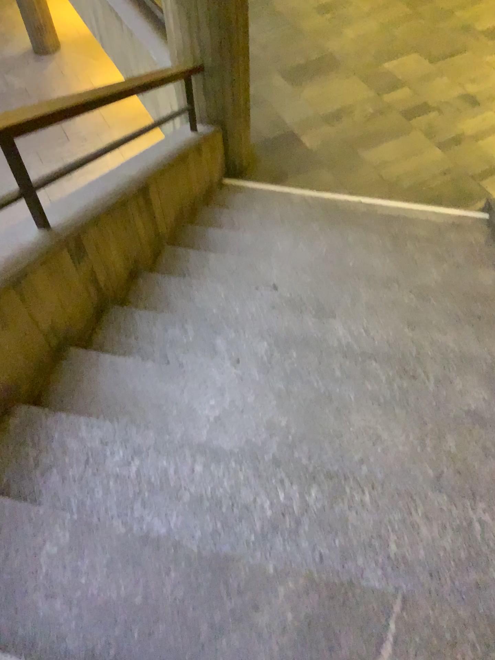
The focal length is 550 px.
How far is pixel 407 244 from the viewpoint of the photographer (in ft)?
11.2

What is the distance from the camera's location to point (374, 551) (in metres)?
1.48

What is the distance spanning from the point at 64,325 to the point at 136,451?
631mm

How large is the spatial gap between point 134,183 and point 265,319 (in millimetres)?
881

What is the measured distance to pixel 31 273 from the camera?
1.77m

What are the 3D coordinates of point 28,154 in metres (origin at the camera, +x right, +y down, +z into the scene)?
(-0.89, -0.69, 2.22)

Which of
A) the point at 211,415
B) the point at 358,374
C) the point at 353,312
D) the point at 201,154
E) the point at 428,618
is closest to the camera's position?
the point at 428,618

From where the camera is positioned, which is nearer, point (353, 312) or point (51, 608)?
point (51, 608)

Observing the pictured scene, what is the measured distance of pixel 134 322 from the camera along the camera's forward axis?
2377mm

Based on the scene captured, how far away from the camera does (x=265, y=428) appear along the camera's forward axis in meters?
1.86

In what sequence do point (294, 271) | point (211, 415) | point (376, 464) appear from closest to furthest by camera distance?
1. point (376, 464)
2. point (211, 415)
3. point (294, 271)

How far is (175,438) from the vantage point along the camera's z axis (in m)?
1.72

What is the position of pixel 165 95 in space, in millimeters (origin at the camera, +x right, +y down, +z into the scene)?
(-548, -1534, 3678)

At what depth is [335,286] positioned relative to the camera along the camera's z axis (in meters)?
2.85

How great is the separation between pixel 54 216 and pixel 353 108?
140 inches

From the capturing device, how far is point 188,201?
3336mm

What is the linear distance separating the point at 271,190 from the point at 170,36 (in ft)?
4.14

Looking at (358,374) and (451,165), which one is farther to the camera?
(451,165)

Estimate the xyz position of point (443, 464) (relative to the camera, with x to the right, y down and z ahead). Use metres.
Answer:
(0.63, 0.45, 1.76)

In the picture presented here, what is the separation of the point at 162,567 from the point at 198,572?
0.29ft

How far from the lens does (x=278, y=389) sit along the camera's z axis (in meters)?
2.02

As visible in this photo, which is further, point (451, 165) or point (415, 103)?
point (415, 103)

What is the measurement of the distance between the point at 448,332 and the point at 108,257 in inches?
61.4
